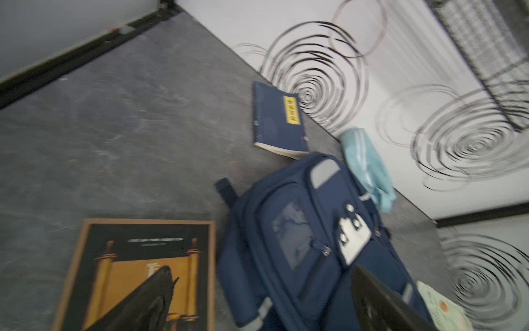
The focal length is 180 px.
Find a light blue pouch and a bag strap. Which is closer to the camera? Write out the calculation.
Light blue pouch: at (364, 161), depth ~ 55.1 cm
Bag strap: at (223, 185), depth ~ 31.9 cm
Compare the depths: 31.9 < 55.1
Closer: bag strap
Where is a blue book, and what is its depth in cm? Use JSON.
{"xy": [278, 121], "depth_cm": 44.7}
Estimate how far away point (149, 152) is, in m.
0.282
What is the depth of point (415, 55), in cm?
43.7
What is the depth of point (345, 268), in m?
0.329
